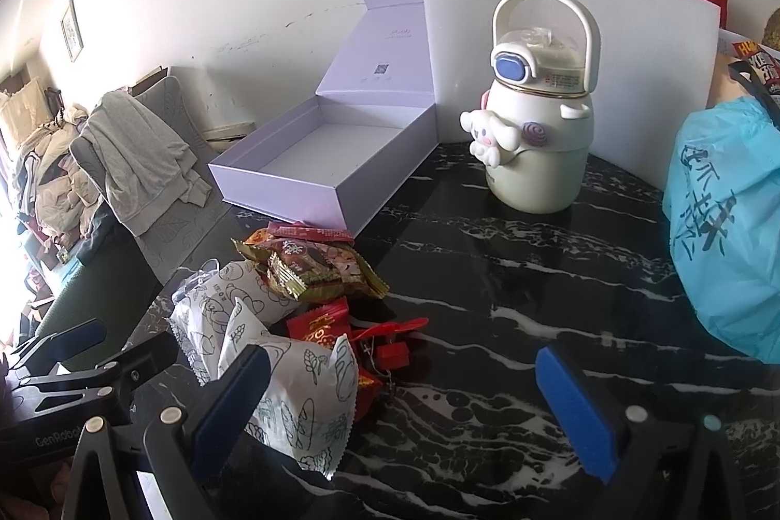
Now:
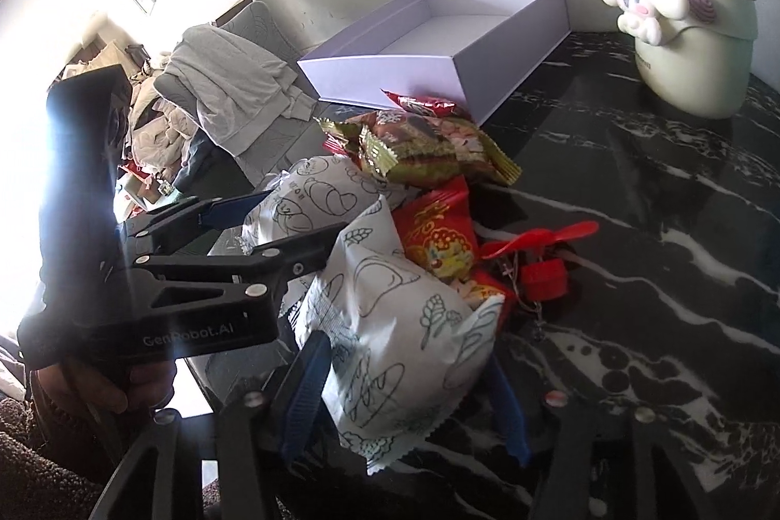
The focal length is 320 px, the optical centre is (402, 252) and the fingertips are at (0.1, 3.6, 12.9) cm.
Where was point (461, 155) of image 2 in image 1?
[344, 278]
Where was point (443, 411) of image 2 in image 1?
[340, 441]
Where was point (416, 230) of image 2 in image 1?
[311, 335]
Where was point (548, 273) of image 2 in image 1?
[394, 351]
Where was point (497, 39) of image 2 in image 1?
[373, 166]
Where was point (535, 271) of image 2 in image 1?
[386, 350]
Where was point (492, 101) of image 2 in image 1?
[364, 217]
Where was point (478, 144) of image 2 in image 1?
[357, 268]
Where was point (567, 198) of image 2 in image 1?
[418, 294]
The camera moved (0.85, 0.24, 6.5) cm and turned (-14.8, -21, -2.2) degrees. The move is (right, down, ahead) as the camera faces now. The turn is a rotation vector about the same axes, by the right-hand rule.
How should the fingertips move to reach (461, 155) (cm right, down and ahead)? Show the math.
In image 1: (344, 278)
Lens distortion: too large to triangulate
Depth by eye: about 15.3 cm
Right of the camera: about 2.9 cm
Down from the camera: about -4.8 cm
From the fingertips = (right, down, depth) - fingertips = (2.9, -4.8, 15.3) - (0.1, 3.6, 12.9) = (2.8, -8.4, 2.4) cm
Is that point where the fingertips would close? no
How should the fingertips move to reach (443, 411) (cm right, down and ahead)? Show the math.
In image 1: (340, 441)
Lens distortion: too large to triangulate
Depth by eye: about 10.1 cm
Right of the camera: about 1.4 cm
Down from the camera: about 5.5 cm
From the fingertips = (right, down, depth) - fingertips = (1.4, 5.5, 10.1) - (0.1, 3.6, 12.9) = (1.3, 1.9, -2.8) cm
Is that point where the fingertips would close? maybe
